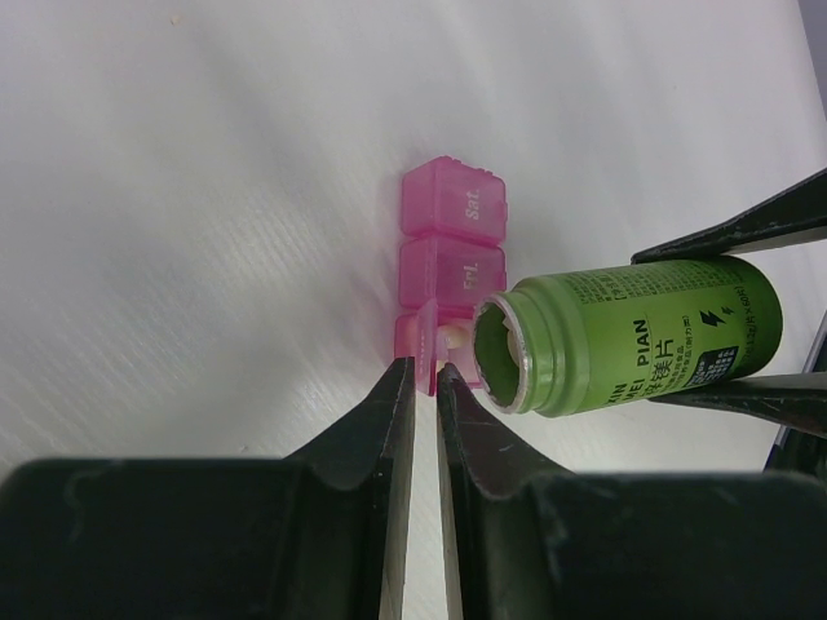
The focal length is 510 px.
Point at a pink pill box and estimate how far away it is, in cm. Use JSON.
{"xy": [455, 209], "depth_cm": 18.5}
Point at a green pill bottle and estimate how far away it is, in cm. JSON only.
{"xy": [582, 341], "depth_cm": 15.3}
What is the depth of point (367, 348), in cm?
18.8
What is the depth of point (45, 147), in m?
0.132
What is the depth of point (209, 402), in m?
0.154
